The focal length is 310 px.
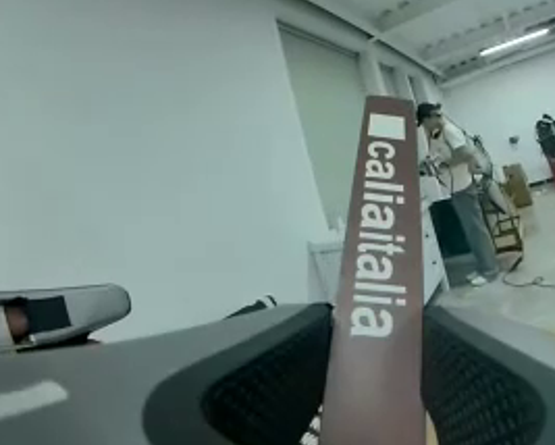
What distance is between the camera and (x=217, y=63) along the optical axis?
166.7cm

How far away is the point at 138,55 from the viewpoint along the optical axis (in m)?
1.35

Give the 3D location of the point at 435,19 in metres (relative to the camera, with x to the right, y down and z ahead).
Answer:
(1.832, -2.482, 2.987)

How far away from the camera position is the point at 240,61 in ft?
5.86

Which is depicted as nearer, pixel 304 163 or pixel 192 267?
pixel 192 267

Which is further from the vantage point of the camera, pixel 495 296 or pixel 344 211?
pixel 344 211

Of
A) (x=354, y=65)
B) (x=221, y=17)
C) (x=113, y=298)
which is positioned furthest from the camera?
(x=354, y=65)

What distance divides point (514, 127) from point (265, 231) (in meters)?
4.33

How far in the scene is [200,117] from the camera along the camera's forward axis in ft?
5.14

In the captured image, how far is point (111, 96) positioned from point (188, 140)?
15.42 inches

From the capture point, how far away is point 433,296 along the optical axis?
90.64 inches

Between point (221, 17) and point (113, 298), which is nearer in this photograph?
point (113, 298)

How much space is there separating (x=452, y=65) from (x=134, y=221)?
4.69 metres

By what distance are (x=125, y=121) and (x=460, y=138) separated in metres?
2.07

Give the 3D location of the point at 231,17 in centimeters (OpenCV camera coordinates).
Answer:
(-35.8, -124.7, 177.0)

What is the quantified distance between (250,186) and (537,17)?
14.160ft

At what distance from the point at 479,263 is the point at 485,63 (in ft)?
11.11

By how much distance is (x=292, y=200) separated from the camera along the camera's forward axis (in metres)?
1.92

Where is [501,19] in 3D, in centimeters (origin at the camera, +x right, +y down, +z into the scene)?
(294.8, -273.6, 294.6)

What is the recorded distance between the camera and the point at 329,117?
267.4 cm

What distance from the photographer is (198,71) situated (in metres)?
1.58

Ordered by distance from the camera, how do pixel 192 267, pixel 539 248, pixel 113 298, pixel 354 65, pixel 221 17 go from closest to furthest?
pixel 113 298, pixel 192 267, pixel 221 17, pixel 539 248, pixel 354 65

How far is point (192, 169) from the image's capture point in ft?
4.93
